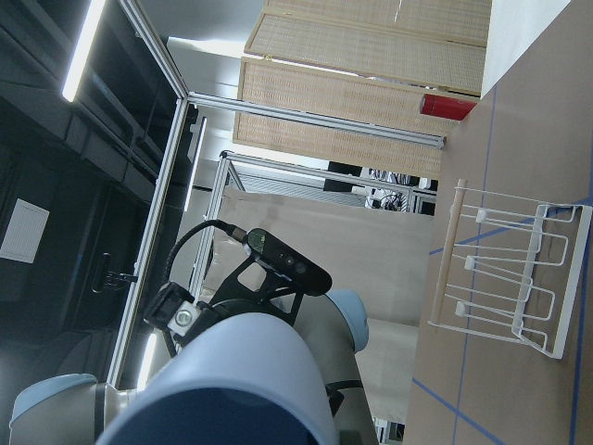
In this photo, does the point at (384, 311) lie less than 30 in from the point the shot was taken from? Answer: No
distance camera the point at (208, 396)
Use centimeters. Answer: 18.6 cm
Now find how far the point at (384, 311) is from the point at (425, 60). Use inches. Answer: 46.2 in
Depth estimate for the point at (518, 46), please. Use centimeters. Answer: 121.2 cm
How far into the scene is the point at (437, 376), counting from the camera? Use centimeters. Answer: 112.2 cm
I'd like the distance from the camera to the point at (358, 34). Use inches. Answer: 81.0 in
